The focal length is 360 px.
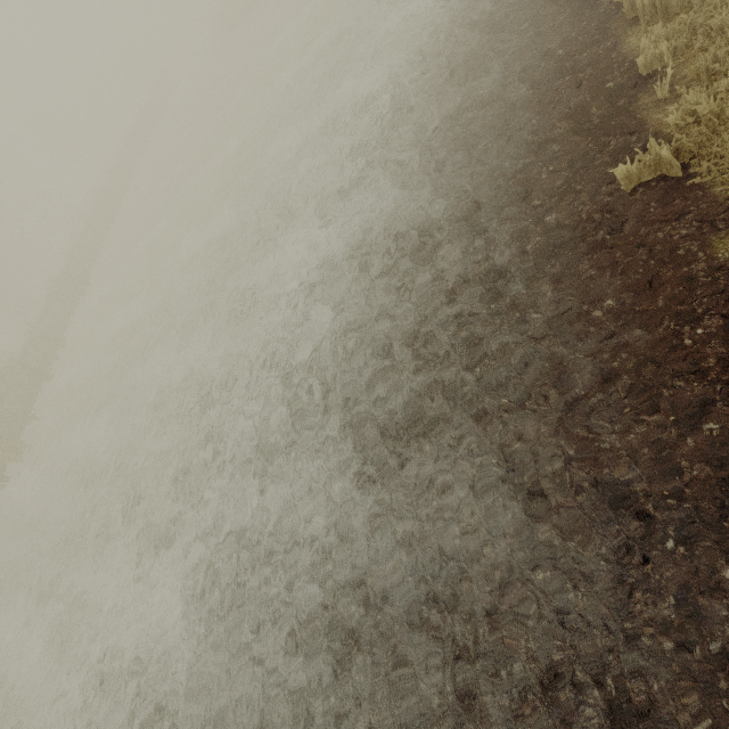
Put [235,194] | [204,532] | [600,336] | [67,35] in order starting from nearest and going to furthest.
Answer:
[600,336]
[204,532]
[235,194]
[67,35]

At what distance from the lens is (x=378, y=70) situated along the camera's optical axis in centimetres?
843

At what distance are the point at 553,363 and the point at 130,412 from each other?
1047 centimetres

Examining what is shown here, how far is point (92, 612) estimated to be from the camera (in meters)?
6.89

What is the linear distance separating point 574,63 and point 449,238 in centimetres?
263

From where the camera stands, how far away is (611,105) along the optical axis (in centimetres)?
400

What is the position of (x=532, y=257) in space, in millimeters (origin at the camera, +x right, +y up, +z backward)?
(1792, 1136, -3887)

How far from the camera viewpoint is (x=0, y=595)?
1045 cm

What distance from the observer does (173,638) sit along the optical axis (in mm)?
5180

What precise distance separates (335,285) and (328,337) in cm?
101

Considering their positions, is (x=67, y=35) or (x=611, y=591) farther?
(x=67, y=35)

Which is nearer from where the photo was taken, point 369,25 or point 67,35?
point 369,25

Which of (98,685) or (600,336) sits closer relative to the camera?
(600,336)

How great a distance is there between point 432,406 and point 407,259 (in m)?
2.30

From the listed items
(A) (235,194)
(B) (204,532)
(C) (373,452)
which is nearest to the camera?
(C) (373,452)

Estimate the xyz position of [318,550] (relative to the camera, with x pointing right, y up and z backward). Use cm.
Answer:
(-53, -214, -419)

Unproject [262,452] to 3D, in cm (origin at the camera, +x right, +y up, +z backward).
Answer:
(-156, -135, -556)

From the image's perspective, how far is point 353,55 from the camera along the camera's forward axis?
992 centimetres

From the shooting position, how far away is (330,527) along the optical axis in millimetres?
4207

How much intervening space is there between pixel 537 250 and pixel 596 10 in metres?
3.63

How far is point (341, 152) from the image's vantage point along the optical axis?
314 inches

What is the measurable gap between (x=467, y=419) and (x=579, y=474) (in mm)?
1068

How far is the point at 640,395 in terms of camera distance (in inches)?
111
